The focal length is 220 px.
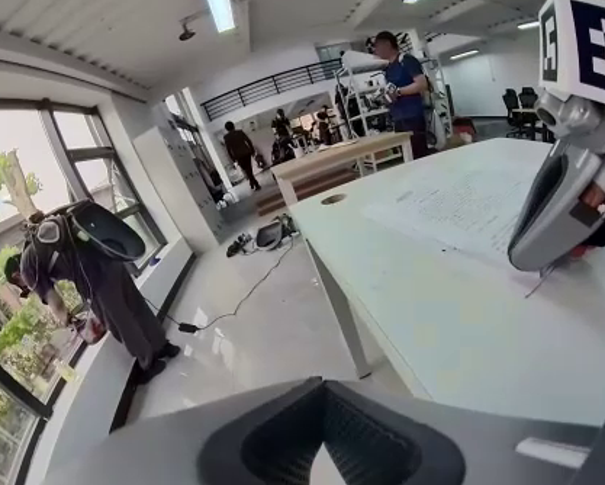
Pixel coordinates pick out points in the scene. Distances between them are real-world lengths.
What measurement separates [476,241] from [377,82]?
4.746 metres

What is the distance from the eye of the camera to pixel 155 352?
130.1 centimetres

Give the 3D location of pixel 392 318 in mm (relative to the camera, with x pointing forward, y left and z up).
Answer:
(165, -75, -62)

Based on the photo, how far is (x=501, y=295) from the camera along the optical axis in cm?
13.6

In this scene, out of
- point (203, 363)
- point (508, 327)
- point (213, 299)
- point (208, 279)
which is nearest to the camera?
point (508, 327)

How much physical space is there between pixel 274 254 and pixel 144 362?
4.978 feet

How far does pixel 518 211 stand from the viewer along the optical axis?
21.7cm

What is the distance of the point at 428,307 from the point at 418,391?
0.234 feet

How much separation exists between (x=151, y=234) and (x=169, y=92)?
8.630ft

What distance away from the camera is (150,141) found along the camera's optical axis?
8.269 feet

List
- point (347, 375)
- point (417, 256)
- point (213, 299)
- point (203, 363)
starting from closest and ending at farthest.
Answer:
point (417, 256) < point (347, 375) < point (203, 363) < point (213, 299)

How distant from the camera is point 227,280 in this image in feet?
7.155

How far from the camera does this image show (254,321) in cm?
150.3

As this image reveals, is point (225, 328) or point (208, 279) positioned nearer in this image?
point (225, 328)

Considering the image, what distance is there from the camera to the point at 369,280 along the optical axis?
0.215m

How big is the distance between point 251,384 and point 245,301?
0.789m

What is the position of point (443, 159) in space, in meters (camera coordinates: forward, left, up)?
(0.519, -0.374, 0.237)

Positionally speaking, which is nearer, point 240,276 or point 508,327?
point 508,327

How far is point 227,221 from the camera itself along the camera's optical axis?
13.931 feet

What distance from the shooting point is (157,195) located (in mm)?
2780

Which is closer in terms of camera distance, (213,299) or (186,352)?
(186,352)

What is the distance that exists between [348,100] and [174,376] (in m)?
4.750

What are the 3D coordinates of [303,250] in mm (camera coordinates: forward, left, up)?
(2148, -13, -76)
